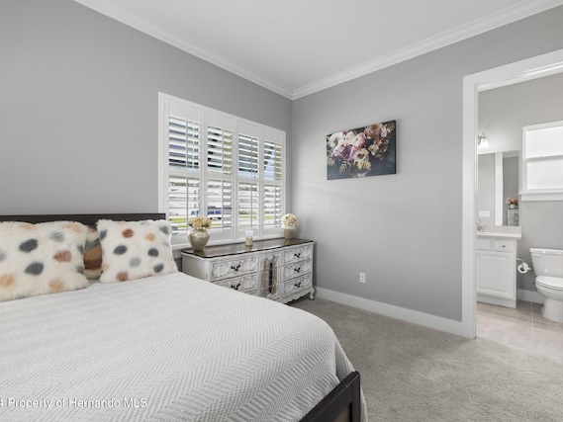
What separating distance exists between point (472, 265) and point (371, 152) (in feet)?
4.85

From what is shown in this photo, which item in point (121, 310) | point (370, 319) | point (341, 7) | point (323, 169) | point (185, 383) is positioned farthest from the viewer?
point (323, 169)

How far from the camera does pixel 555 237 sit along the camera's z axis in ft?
10.6

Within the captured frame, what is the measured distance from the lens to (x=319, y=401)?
1075 millimetres

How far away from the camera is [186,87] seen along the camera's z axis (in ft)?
9.03

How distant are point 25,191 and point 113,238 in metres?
0.68

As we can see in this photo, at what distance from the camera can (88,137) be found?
2.16m

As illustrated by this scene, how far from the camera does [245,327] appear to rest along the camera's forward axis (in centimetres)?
110

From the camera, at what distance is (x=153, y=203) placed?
8.29 feet

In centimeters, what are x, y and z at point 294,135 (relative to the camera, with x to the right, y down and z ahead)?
(18, -106, 390)

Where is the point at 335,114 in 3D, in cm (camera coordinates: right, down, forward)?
(68, -120, 344)

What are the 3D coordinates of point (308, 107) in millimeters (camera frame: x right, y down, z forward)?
(360, -1397, 3735)

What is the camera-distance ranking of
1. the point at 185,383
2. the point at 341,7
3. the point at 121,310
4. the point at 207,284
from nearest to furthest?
the point at 185,383 < the point at 121,310 < the point at 207,284 < the point at 341,7

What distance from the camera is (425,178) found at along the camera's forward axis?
108 inches

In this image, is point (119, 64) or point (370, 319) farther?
point (370, 319)

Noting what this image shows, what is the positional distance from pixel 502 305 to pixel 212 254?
343cm

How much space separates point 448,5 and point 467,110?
85 cm

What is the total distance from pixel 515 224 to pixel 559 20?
234cm

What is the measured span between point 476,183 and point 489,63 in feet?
3.39

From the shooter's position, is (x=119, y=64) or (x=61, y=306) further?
(x=119, y=64)

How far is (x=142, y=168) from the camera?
2459 mm

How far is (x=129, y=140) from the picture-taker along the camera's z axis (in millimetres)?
2371

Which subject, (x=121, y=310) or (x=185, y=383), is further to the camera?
(x=121, y=310)
